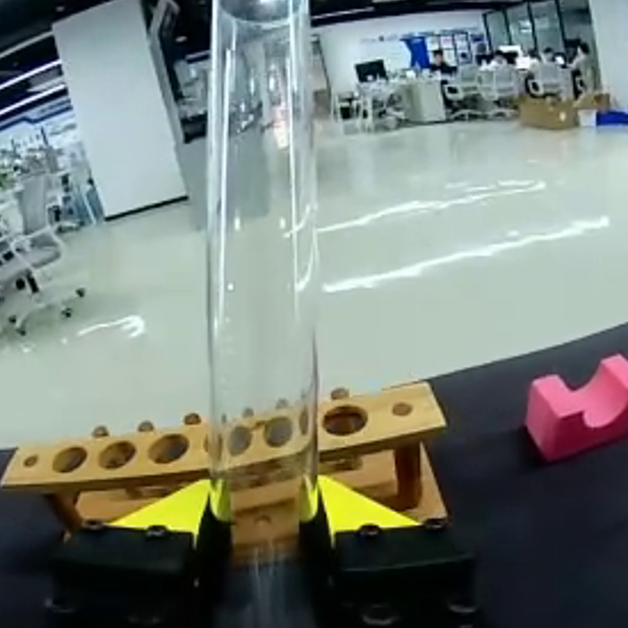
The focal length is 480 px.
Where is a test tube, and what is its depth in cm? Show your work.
Position in the image: (259, 113)
Edge pixels: (213, 387), (316, 387)
Size in pixels = 316 − 213 = 103 px
Physical size ≈ 2.0 cm
Depth = focal length × physical size ÷ size in pixels = 480 × 2.0 ÷ 103 = 9.3 cm
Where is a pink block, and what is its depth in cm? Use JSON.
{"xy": [569, 421], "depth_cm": 24.6}
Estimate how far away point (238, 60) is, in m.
0.093
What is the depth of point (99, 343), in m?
2.448
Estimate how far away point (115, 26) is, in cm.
411.1
